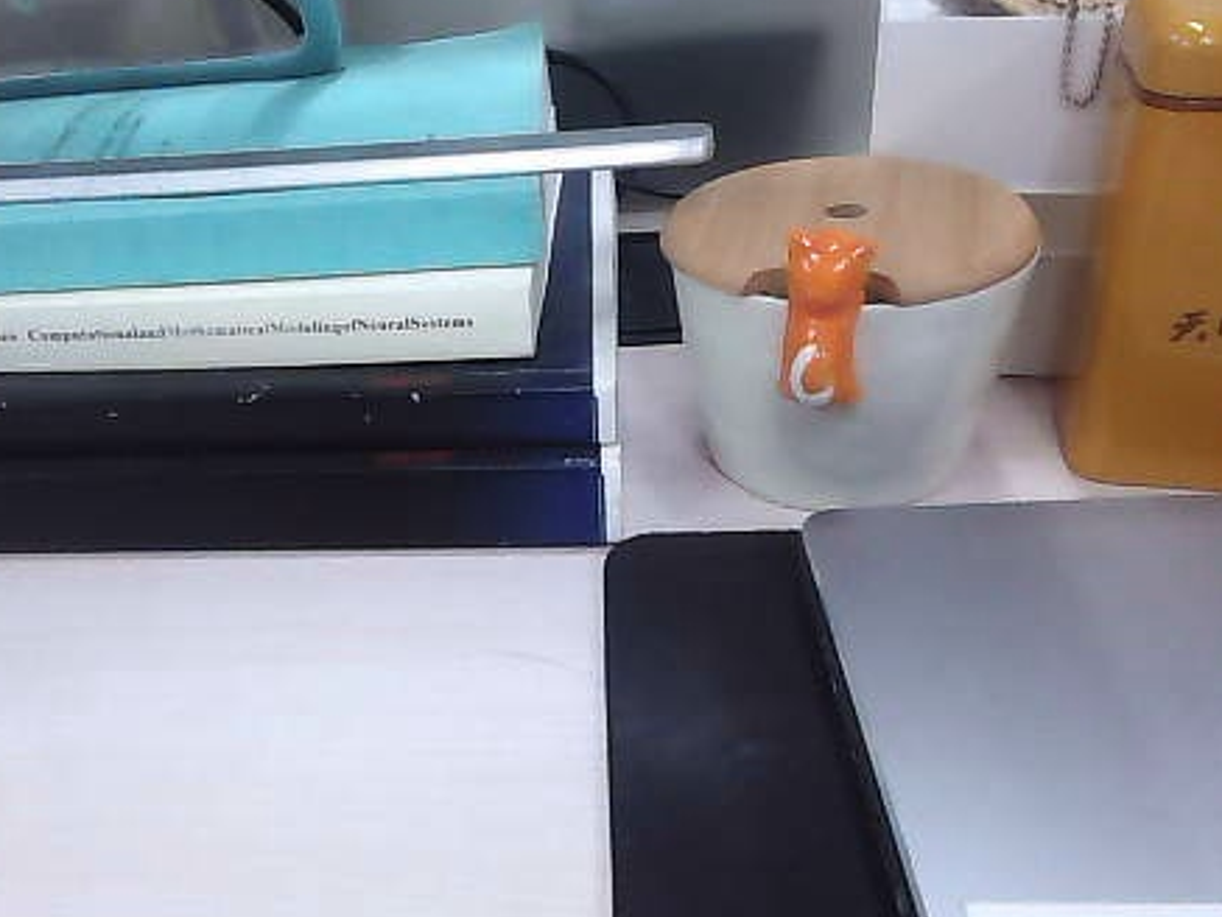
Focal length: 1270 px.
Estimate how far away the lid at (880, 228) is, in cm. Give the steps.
Real size ≈ 10.2 cm
Edges: (673, 215), (1039, 239)
Size in the image = √((1039 − 673)² + (239 − 215)²) = 367 px
Distance = focal length × real size ÷ size in the image = 1270 × 10.2 ÷ 367 = 35.3 cm
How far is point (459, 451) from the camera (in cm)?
38.2
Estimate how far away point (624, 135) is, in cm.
38.7
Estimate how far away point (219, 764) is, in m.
0.32
